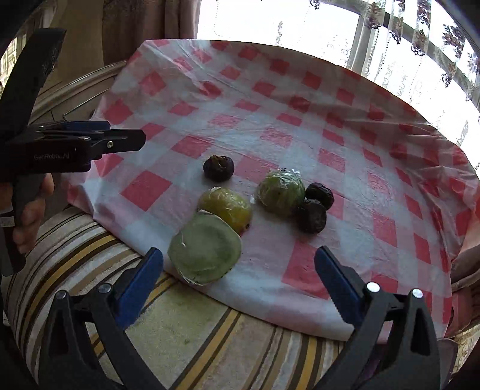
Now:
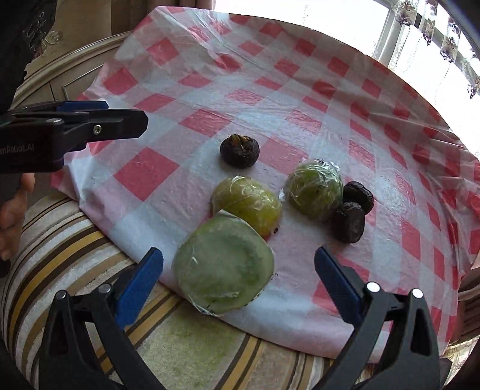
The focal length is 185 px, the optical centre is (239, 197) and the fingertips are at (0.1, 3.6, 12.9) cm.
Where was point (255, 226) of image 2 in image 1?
[228, 221]
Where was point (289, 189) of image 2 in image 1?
[257, 194]
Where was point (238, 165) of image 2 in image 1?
[217, 179]
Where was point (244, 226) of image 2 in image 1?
[217, 219]
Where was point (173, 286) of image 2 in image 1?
[170, 269]
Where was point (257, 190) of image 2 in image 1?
[229, 195]
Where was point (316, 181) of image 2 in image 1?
[278, 185]
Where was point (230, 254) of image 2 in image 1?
[208, 239]
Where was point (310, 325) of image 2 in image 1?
[282, 301]
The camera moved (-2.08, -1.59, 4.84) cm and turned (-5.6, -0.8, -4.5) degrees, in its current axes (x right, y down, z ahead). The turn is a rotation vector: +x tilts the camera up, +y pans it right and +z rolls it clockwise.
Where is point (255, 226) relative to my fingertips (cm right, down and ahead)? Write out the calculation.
Same point in image 1: (228, 221)
Lens distortion: small
Without the rotation = (228, 221) rotated by (5.6, 0.8, 4.5) degrees = (230, 202)
Shift in x = 230 − 255 = -25 px
Pixels from centre = 230 − 239 = -9 px
Depth = (focal length × move right − pixels from centre × move ahead) ÷ shift = (185 × (-2.08) − (-9) × 4.84) ÷ (-25) = (-384.8 − (-43.56)) ÷ (-25) = -341.24 ÷ (-25) = 13.6 cm
Right of the camera = (x − centre x) × depth ÷ focal length = (255 − 239) × 13.6 ÷ 185 = 1.2 cm
Down from the camera = (y − centre y) × depth ÷ focal length = (226 − 197) × 13.6 ÷ 185 = 2.1 cm
Offset = (right, down, depth) − fingertips = (1.2, 2.1, 13.6) − (0.1, 3.6, 12.9) = (1.1, -1.5, 0.7) cm
Between the fingers? maybe
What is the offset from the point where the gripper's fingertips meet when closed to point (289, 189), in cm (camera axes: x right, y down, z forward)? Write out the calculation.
Same point in image 1: (257, 194)
Lens distortion: small
Without the rotation = (257, 194) rotated by (5.6, 0.8, 4.5) degrees = (261, 177)
Shift in x = 261 − 289 = -28 px
Pixels from centre = 261 − 239 = 22 px
Depth = (focal length × move right − pixels from centre × move ahead) ÷ shift = (185 × (-2.08) − 22 × 4.84) ÷ (-28) = (-384.8 − 106.48) ÷ (-28) = -491.28 ÷ (-28) = 17.5 cm
Right of the camera = (x − centre x) × depth ÷ focal length = (289 − 239) × 17.5 ÷ 185 = 4.7 cm
Down from the camera = (y − centre y) × depth ÷ focal length = (189 − 197) × 17.5 ÷ 185 = -0.8 cm
Offset = (right, down, depth) − fingertips = (4.7, -0.8, 17.5) − (0.1, 3.6, 12.9) = (4.6, -4.4, 4.6) cm
Between the fingers? no
